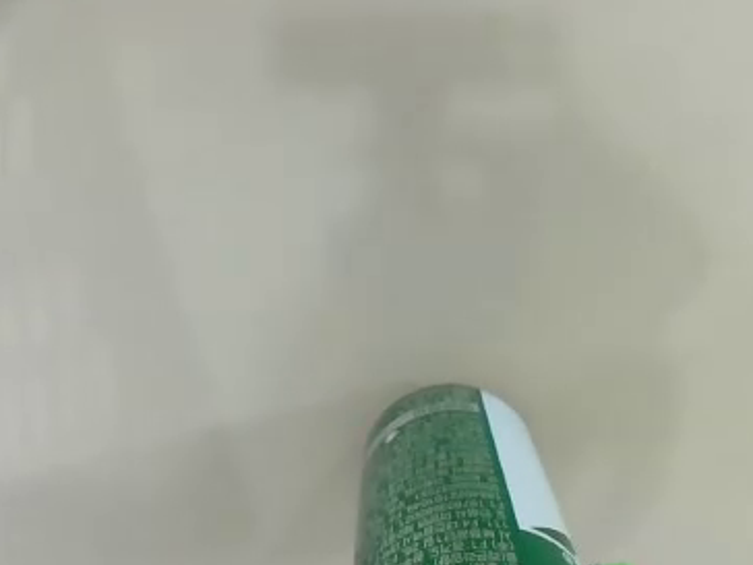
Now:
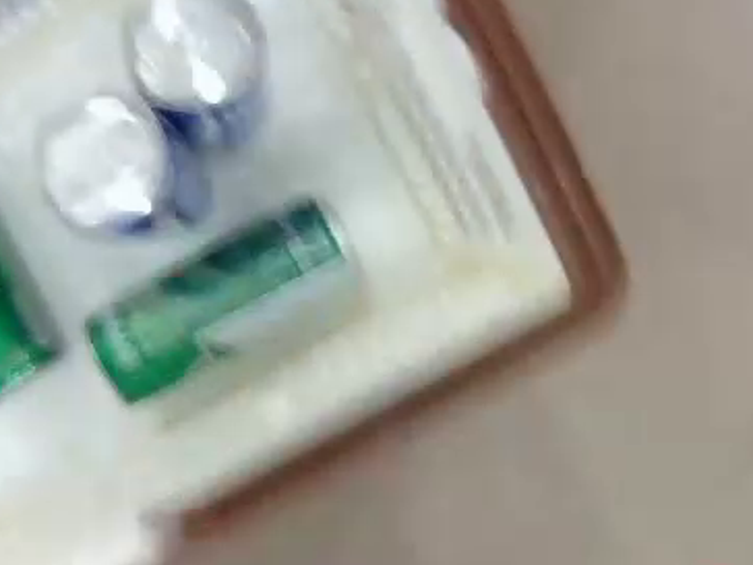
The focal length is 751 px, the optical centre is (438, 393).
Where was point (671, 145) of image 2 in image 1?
out of view
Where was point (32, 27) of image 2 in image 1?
out of view
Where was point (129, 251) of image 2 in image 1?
out of view
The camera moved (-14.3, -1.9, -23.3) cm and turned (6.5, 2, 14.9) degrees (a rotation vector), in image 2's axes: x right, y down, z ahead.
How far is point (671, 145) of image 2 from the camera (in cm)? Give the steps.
Same point in image 1: out of view, so can't triangulate
Estimated depth ≈ 41.7 cm
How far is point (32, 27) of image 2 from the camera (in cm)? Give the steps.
Same point in image 1: out of view, so can't triangulate
Estimated depth ≈ 31.7 cm
